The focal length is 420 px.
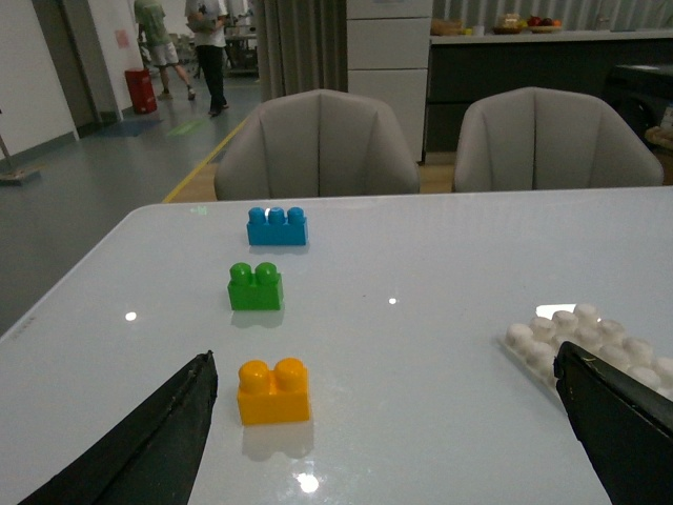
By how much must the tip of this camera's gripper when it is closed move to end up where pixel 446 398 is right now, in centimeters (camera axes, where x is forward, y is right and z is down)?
(31.2, 10.0, 11.6)

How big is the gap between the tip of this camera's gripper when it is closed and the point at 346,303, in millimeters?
461

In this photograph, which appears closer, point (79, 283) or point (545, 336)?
point (545, 336)

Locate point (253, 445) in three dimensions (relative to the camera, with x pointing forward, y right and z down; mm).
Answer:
(372, -73, 166)

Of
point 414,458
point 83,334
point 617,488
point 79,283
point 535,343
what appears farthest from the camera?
point 79,283

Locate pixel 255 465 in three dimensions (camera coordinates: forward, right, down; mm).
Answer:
(355, -69, 176)

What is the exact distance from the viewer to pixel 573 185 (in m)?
1.038

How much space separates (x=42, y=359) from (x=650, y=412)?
22.91 inches

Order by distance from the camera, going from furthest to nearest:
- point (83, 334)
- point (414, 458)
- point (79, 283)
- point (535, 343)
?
point (79, 283)
point (83, 334)
point (535, 343)
point (414, 458)

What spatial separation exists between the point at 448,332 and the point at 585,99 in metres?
0.851

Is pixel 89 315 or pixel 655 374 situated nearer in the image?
pixel 655 374

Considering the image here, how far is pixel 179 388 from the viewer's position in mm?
85

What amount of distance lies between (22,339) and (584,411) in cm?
62.3

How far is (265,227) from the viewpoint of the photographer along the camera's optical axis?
0.687 metres

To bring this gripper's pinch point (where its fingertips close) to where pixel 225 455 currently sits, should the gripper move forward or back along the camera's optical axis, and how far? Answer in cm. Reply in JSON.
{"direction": "forward", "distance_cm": 26.3}

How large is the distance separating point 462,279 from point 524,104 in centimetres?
65.7

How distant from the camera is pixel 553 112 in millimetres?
1025

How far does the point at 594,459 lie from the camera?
8.8cm

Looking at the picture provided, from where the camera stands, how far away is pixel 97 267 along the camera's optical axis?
67.3 centimetres

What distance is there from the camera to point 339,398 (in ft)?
1.366

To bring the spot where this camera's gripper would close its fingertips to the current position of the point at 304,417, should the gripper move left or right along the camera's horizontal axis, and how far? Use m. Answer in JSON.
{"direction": "left", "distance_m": 0.038}

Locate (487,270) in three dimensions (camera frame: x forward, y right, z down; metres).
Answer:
(0.623, 0.224, 0.018)

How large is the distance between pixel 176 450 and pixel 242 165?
973mm

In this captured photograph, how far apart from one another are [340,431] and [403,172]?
2.302 feet

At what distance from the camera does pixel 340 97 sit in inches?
40.36

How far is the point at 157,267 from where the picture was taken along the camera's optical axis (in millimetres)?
664
